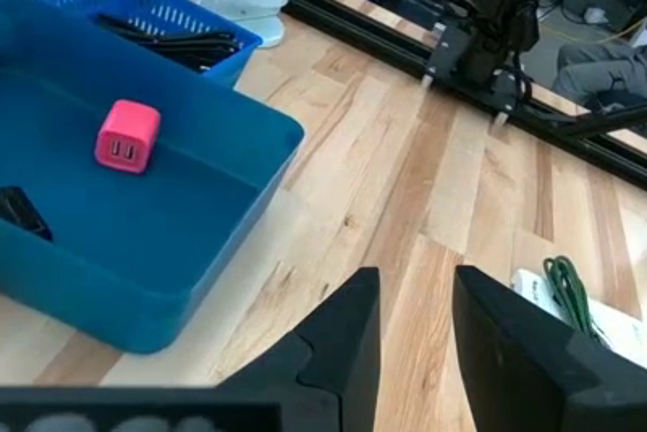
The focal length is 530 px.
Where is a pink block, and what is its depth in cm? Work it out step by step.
Location: (128, 135)
Edges: (116, 169), (137, 104)
Span in pixels = sqrt((137 - 116)**2 + (169 - 104)**2) = 68 px
Actual span ~ 4.8 cm
Distance from the camera = focal length * actual span / span in pixels = 530 * 4.8 / 68 = 37.4 cm
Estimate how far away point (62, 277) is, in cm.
24.8
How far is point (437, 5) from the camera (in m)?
2.889
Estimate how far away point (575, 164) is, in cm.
67.4
